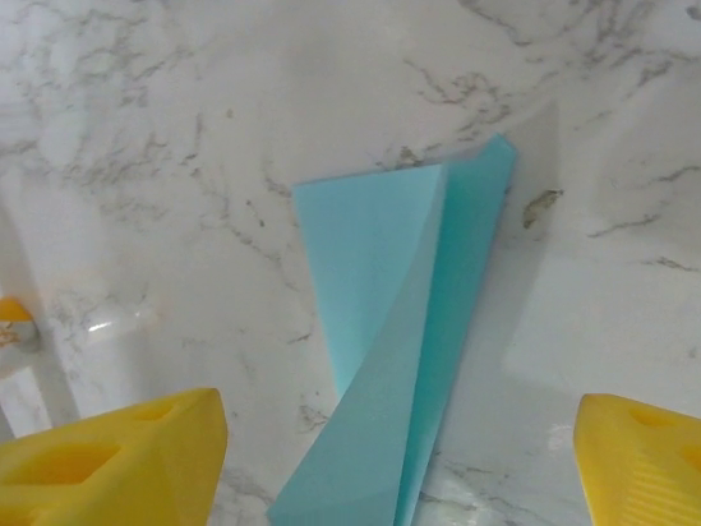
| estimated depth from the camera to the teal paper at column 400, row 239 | 163 millimeters |
